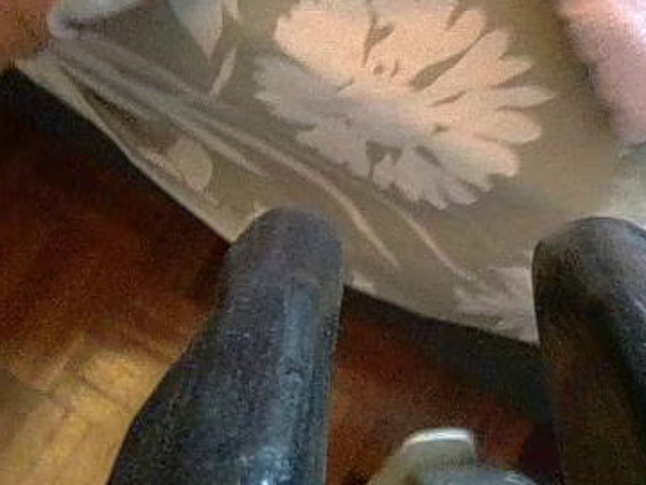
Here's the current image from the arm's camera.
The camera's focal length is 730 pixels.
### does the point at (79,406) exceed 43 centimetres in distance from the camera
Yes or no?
Yes.

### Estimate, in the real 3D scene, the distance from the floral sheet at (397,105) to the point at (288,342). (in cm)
22.7

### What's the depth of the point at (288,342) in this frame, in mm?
69

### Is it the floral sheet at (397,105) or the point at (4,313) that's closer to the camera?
floral sheet at (397,105)

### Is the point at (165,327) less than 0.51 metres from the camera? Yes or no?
No.

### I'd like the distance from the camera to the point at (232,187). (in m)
0.424

